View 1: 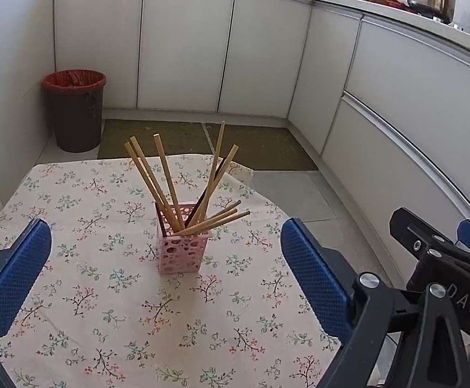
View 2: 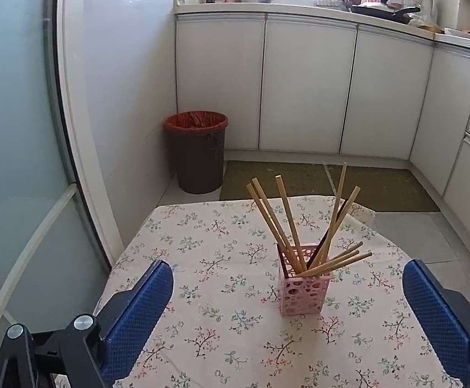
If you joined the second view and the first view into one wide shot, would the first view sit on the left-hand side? no
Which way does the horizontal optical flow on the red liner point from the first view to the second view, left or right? right
